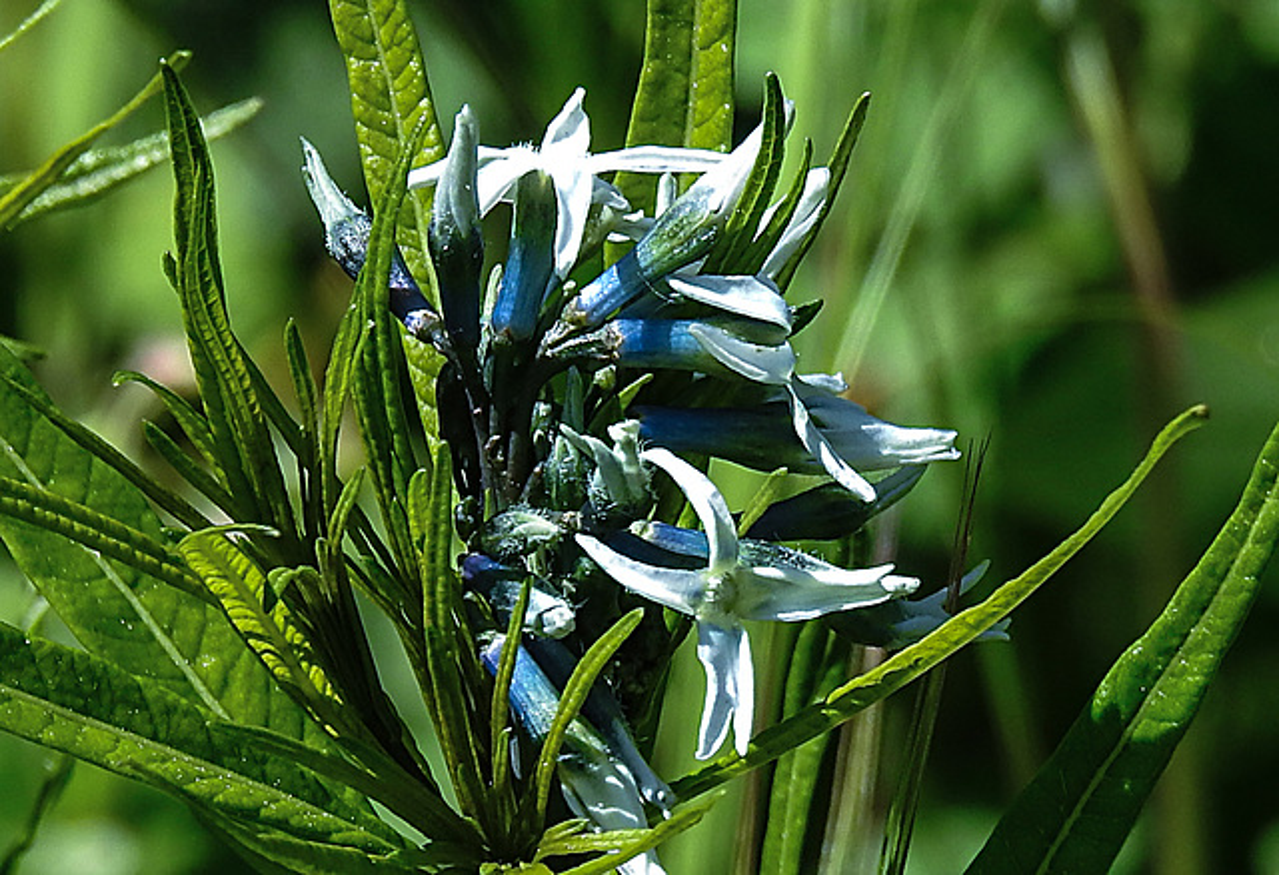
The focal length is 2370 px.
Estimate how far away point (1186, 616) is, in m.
0.134
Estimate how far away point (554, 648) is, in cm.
13.1
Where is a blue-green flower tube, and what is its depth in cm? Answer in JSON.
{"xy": [780, 436], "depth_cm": 13.2}
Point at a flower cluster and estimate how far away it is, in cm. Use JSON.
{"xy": [640, 420], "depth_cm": 13.3}
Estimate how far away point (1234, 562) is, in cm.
13.2
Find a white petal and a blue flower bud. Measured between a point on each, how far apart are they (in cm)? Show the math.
White petal: pixel (818, 592), depth ~ 12.6 cm
Blue flower bud: pixel (458, 236), depth ~ 13.3 cm
Offset across the image ~ 2.8 cm
Depth offset = 13.3 - 12.6 = 0.7 cm
Total distance = sqrt(offset across the image**2 + depth offset**2) = sqrt(2.8**2 + 0.7**2) = 2.9 cm
